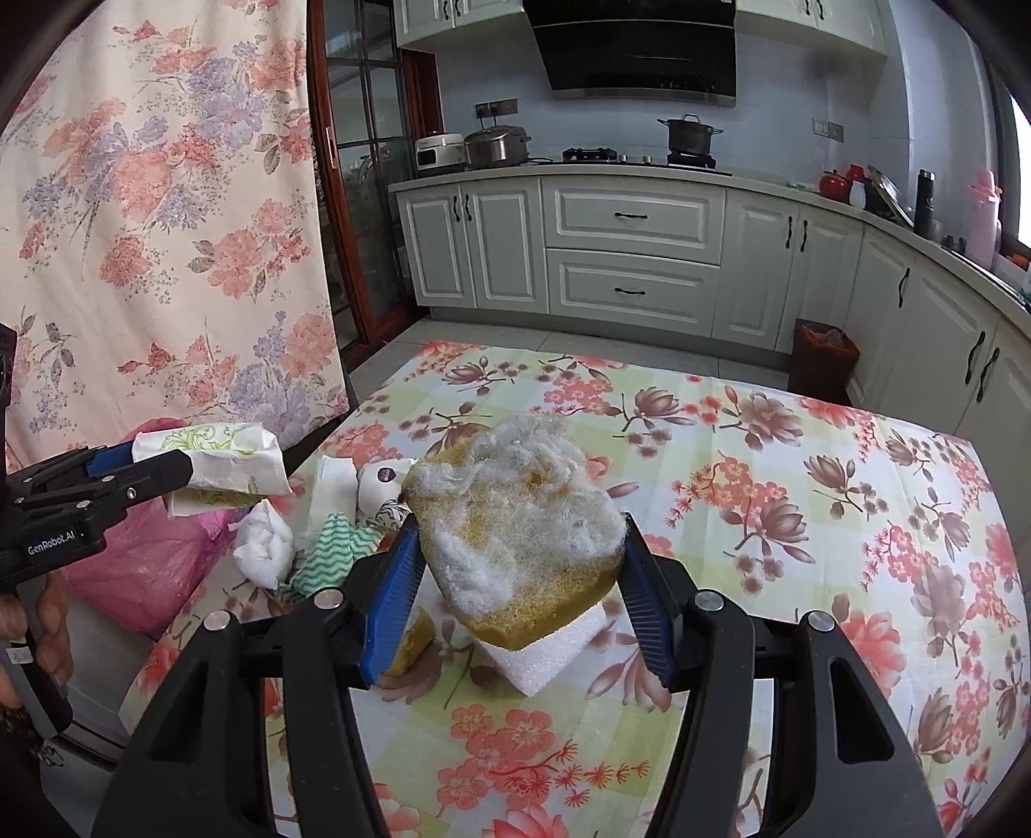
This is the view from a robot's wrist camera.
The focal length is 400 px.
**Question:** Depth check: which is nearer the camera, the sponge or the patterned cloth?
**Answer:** the sponge

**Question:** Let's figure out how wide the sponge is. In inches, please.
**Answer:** 2.0 inches

